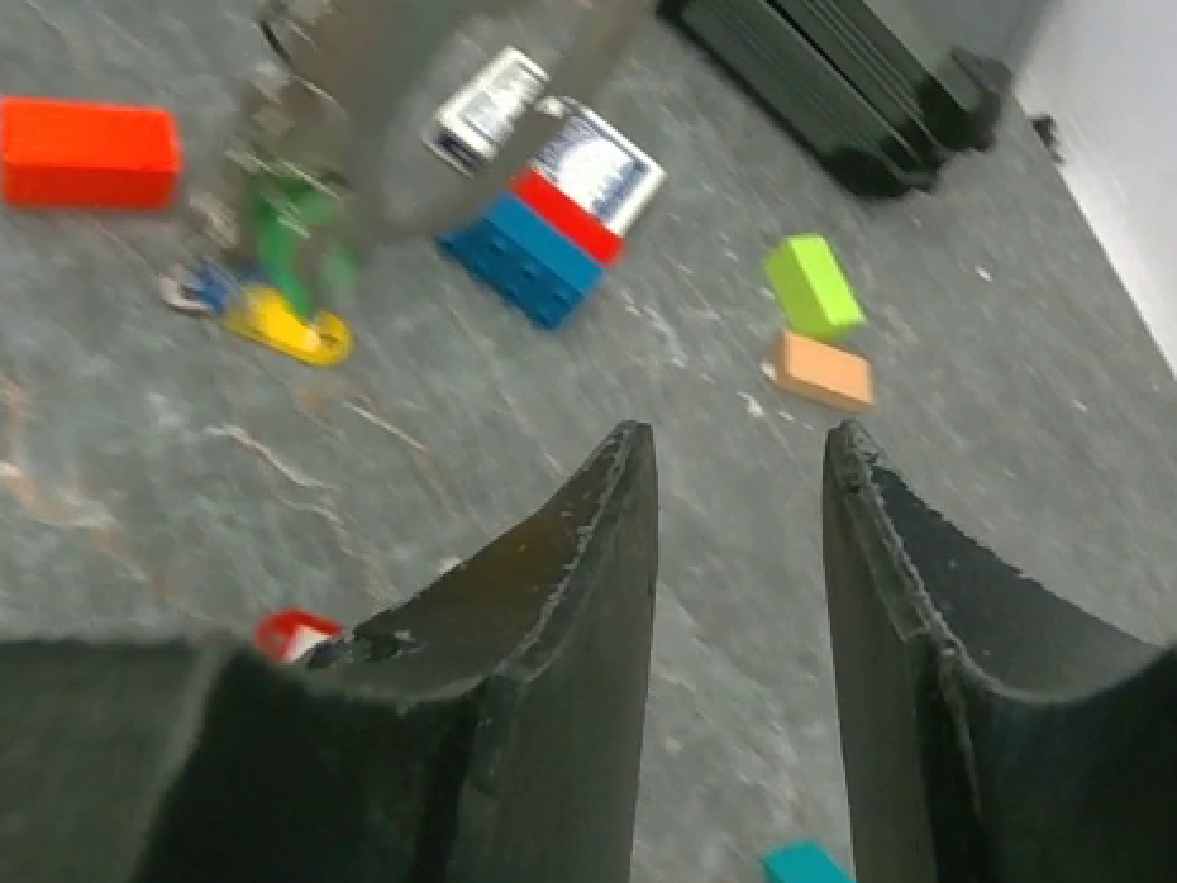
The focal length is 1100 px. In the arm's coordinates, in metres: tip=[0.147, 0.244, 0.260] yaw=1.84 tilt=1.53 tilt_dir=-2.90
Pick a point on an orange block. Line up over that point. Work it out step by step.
Orange block: pixel (89, 155)
Where the gripper would land: (268, 796)
Gap right in the picture: about -0.108 m
Gap up in the picture: about 0.179 m
Picture right, in the arm's axes = (cos(yaw), sin(yaw)) = (cos(1.84), sin(1.84)) = (-0.266, 0.964)
Picture up, in the arm's axes = (-sin(yaw), cos(yaw)) = (-0.964, -0.266)
Move = gap right * picture right + gap up * picture up = -0.108 * (-0.266, 0.964) + 0.179 * (-0.964, -0.266) = (-0.144, -0.152) m
New position = tip + move = (0.147, 0.244) + (-0.144, -0.152) = (0.003, 0.092) m
Distance to move = sqrt((-0.144)^2 + (-0.152)^2) = 0.209 m
Lined up already (within 0.02 m)? 0.209 >= 0.02, so no
